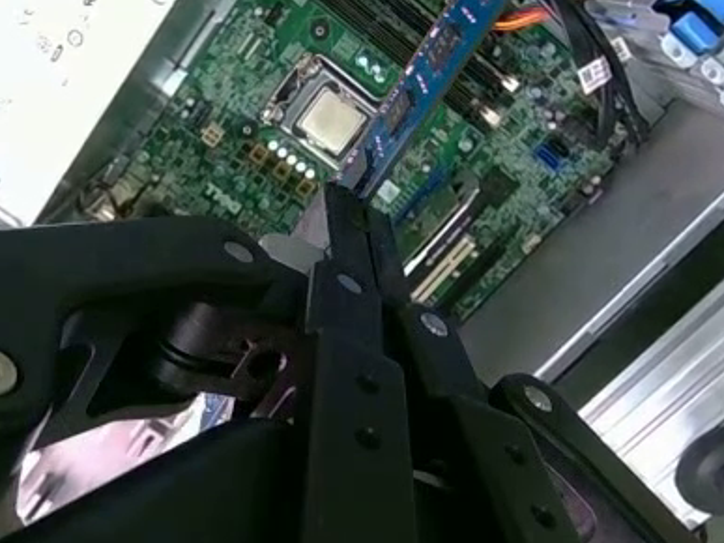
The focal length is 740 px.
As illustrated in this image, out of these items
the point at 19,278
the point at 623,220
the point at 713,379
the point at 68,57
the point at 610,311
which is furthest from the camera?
the point at 713,379

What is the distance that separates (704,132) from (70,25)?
0.33 metres

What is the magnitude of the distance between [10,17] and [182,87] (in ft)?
0.52

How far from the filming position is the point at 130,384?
0.11 meters

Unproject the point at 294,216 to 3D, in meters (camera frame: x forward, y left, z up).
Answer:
(0.487, 0.045, 0.036)

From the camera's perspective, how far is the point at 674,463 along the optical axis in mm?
588

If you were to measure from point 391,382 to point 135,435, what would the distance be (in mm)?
502

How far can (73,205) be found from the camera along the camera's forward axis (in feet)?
1.33

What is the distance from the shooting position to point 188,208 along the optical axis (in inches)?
19.04

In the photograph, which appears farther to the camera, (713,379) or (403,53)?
(713,379)

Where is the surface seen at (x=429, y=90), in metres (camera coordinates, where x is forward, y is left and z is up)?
(0.171, -0.015, 0.041)

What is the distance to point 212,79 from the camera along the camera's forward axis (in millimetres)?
453

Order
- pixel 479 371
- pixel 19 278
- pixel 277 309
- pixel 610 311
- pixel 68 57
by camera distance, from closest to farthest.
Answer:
1. pixel 19 278
2. pixel 277 309
3. pixel 68 57
4. pixel 610 311
5. pixel 479 371

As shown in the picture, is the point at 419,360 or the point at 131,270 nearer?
the point at 131,270

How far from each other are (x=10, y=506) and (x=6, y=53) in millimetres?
287

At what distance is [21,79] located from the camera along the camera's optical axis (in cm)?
31.2

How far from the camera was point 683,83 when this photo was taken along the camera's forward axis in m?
0.39

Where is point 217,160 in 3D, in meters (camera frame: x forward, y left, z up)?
(0.472, 0.093, 0.071)

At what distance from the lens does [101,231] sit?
0.335ft

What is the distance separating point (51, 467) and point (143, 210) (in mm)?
249

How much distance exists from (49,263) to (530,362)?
351 mm

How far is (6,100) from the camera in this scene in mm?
316

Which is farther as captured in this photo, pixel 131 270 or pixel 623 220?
pixel 623 220
